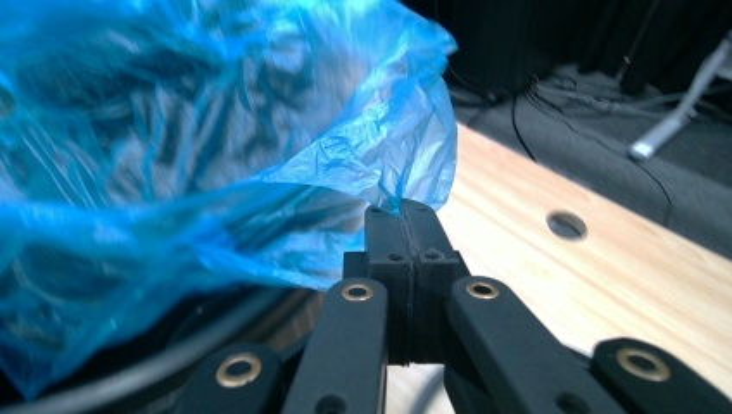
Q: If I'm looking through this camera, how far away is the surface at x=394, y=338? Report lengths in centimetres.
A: 8.5 centimetres
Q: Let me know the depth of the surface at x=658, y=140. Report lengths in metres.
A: 1.597 metres
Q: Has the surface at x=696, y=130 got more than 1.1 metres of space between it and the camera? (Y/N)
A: Y
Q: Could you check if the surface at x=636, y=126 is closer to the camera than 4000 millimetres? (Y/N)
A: Y
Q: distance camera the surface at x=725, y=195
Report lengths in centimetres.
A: 140.7 centimetres
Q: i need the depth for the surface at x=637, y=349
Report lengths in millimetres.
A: 57 millimetres
